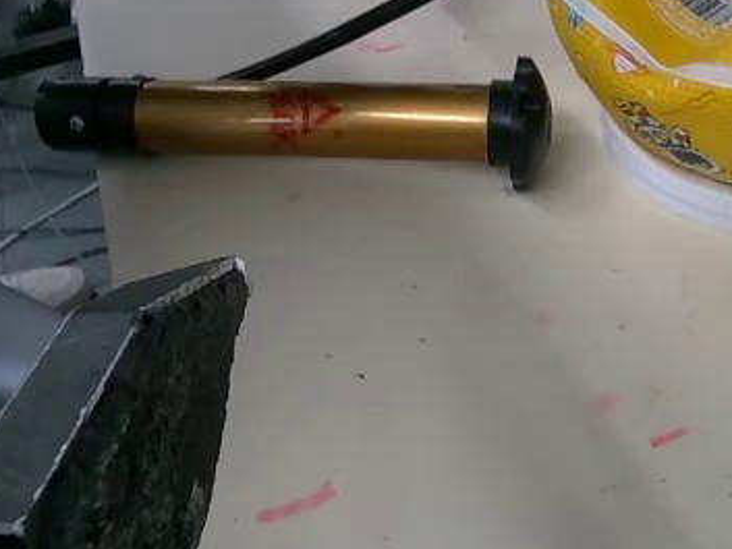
How far into the scene is the hand pump at [305, 121], counting from the camera? Answer in a sentence.
The z-distance from the camera to the hand pump at [305, 121] is 30.1 centimetres.
If you measured straight from the spot at pixel [457, 295] to the hand pump at [305, 121] with a ruler, what would you get? Answer in a sentence.
The estimated distance from the hand pump at [305, 121] to the spot at pixel [457, 295] is 8.8 centimetres.
I want the one farther from the camera, the spot at pixel [457, 295] or the spot at pixel [156, 222]. Answer in a sentence.
Of the spot at pixel [457, 295] and the spot at pixel [156, 222], the camera is farther from the spot at pixel [156, 222].
How far away does the spot at pixel [96, 154] sit from the point where this was shot? Answer in a sentence.
The spot at pixel [96, 154] has a depth from the camera of 33.8 centimetres.
Give me the difference in range between the spot at pixel [668, 42] and the spot at pixel [125, 291], the first being farther. Answer in a sentence.
The depth of the spot at pixel [668, 42] minus the depth of the spot at pixel [125, 291] comes out to 15.3 centimetres.
